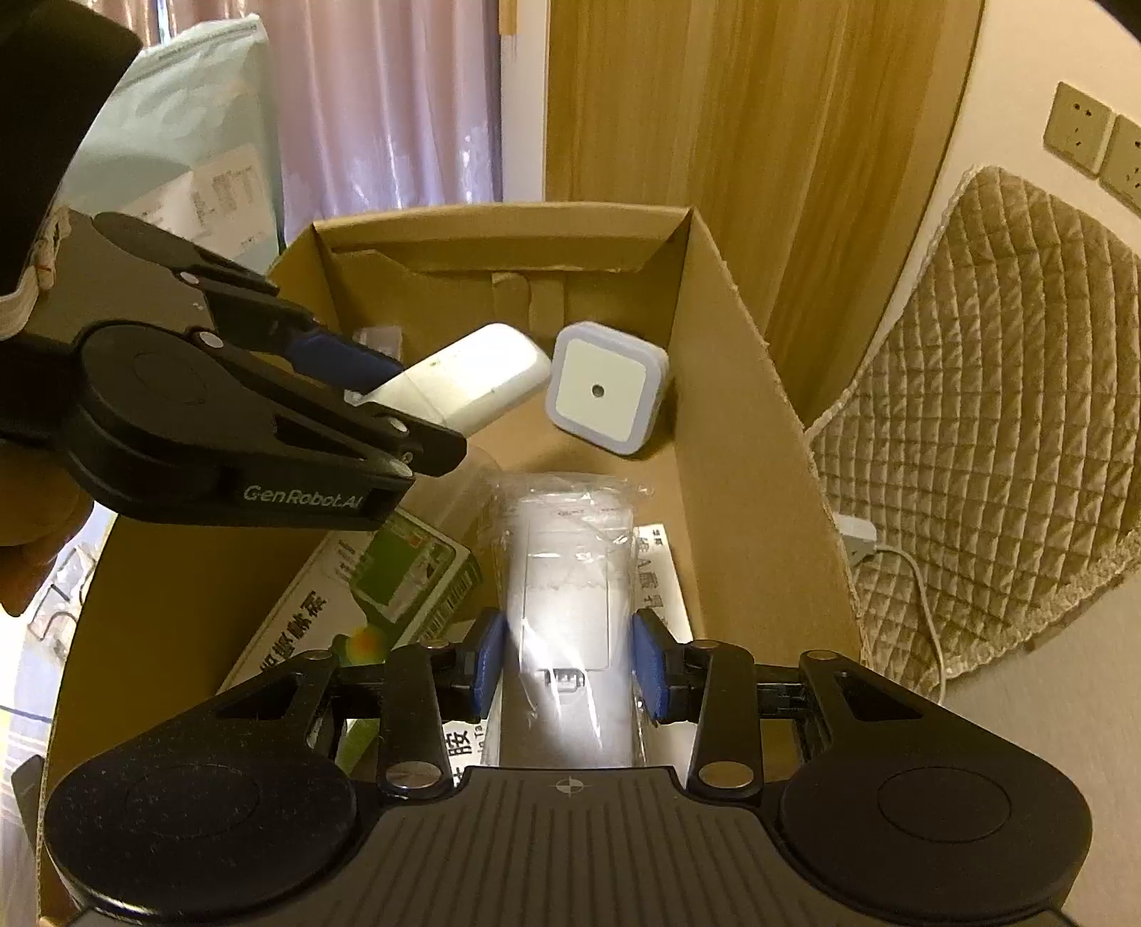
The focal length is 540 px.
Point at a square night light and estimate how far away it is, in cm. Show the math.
Location: (607, 385)
Edge pixels: (586, 441), (622, 332)
Size in pixels = √((622 − 586)² + (441 − 332)²) = 115 px
Real size ≈ 6.7 cm
Depth = focal length × real size / size in pixels = 540 × 6.7 / 115 = 31.5 cm
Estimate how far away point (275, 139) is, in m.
0.272
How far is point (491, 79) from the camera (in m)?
0.935
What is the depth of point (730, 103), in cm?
40.8
